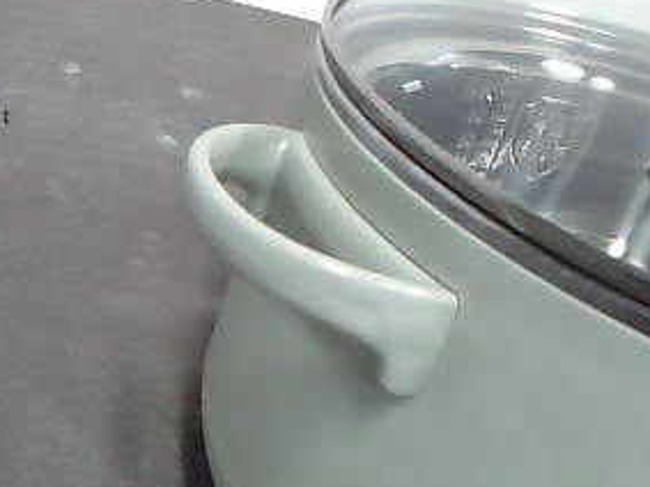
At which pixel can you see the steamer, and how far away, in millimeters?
[602,476], 197 millimeters

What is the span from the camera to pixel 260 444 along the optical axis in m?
0.26

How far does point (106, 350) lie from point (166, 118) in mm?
209

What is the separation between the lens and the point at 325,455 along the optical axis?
9.49 inches

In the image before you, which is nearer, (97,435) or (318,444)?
(318,444)

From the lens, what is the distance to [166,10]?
0.69 m

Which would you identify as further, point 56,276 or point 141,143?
point 141,143

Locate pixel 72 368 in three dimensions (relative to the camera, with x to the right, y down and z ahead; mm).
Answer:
(-85, 42, 349)

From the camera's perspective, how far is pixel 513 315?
0.659 feet

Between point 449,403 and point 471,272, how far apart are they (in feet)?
0.09

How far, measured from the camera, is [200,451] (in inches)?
13.01

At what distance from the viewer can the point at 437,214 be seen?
21.0 cm

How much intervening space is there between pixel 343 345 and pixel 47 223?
0.23 meters

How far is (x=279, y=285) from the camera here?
210 millimetres

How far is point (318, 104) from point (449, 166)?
5.1 centimetres

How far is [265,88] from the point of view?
2.037ft

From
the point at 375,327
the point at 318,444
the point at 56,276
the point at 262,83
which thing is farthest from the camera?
the point at 262,83

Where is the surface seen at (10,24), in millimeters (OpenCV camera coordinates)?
(-175, -121, 596)
